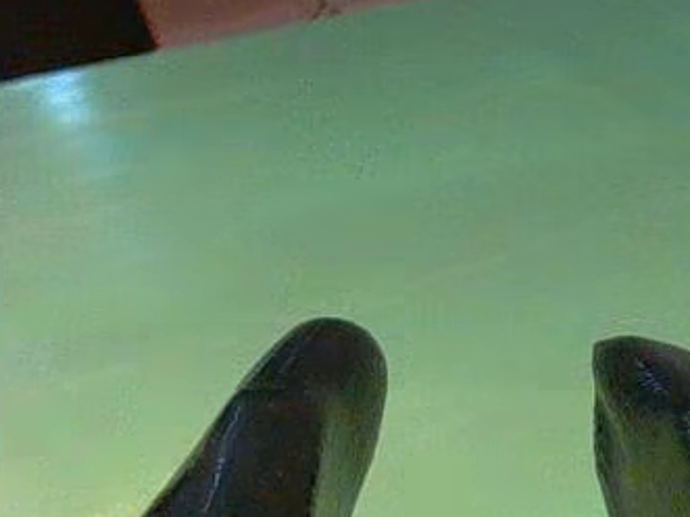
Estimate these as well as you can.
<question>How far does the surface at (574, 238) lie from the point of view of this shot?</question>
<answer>31.7 cm</answer>
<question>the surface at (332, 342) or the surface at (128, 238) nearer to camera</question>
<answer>the surface at (332, 342)</answer>
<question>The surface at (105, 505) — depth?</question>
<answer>24.9 cm</answer>
